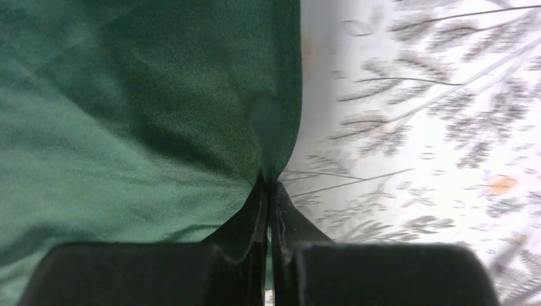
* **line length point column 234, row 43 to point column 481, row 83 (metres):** 0.103
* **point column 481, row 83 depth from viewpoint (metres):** 0.127
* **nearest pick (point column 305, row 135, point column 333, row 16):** point column 333, row 16
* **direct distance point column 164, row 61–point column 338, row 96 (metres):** 0.067
